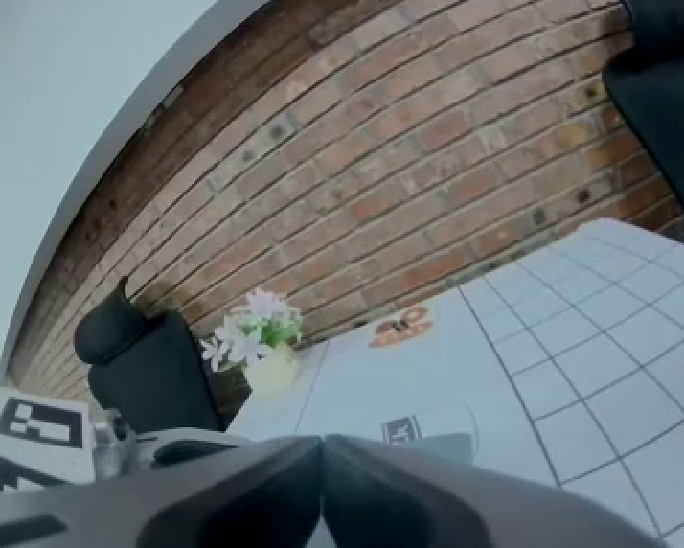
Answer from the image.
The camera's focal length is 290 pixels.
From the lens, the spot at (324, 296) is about 26.7 in away.
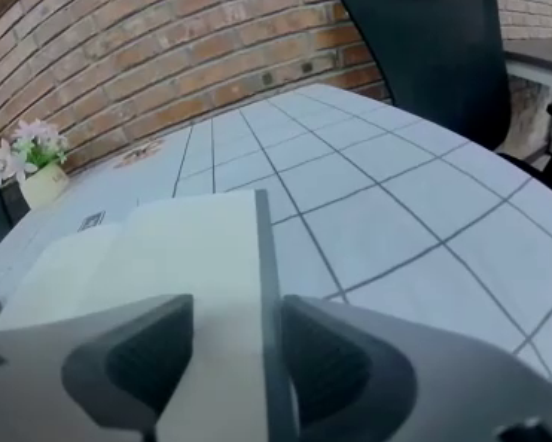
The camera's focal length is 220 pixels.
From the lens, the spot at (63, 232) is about 9.6 in away.
